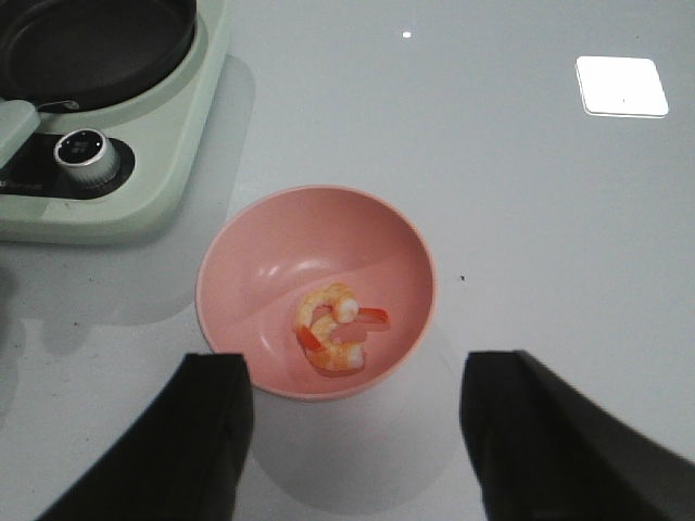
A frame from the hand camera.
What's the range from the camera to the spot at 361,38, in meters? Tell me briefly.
The depth of the spot at 361,38 is 0.491m.

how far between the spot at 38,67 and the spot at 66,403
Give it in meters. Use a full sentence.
A straight line from the spot at 38,67 to the spot at 66,403 would be 0.245m long.

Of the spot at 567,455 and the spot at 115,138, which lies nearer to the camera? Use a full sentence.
Between the spot at 567,455 and the spot at 115,138, the one more in the foreground is the spot at 567,455.

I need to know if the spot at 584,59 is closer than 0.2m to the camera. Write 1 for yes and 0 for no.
0

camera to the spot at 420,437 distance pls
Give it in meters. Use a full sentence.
The photo places the spot at 420,437 at a depth of 0.304m.

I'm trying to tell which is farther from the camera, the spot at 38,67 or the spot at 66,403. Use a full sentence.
Of the spot at 38,67 and the spot at 66,403, the one with the larger depth is the spot at 38,67.

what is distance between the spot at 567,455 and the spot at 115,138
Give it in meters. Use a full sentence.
The spot at 567,455 and the spot at 115,138 sit about 0.347m from each other.

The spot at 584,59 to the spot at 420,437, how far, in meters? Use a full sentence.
In the real scene, the spot at 584,59 and the spot at 420,437 are separated by 0.362m, point to point.

